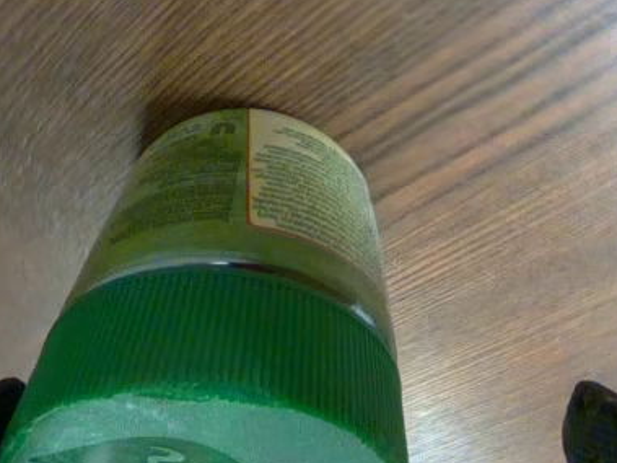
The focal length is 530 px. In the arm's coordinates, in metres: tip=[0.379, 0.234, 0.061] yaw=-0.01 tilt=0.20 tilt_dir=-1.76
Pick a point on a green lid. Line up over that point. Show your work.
Green lid: at (212, 403)
Spot straight below the gripper: (303, 200)
Offset right in the picture ≈ -0.010 m
Offset up in the picture ≈ 0.024 m (measured parallel to the ground, though from here the point appears below the landing spot)
Picture right, in the arm's axes = (cos(yaw), sin(yaw)) = (cos(-0.01), sin(-0.01)) = (1.000, -0.010)
Picture up, in the arm's axes = (-sin(yaw), cos(yaw)) = (0.010, 1.000)
Move = offset right * picture right + offset up * picture up = -0.010 * (1.000, -0.010) + 0.024 * (0.010, 1.000) = (-0.010, 0.024) m
Goal = tip + move = (0.379, 0.234) + (-0.010, 0.024) = (0.369, 0.258) m
Length of the move = sqrt((-0.010)^2 + 0.024^2) = 0.026 m
Lined up before the move (within 0.02 m)? 0.026 >= 0.02, so no
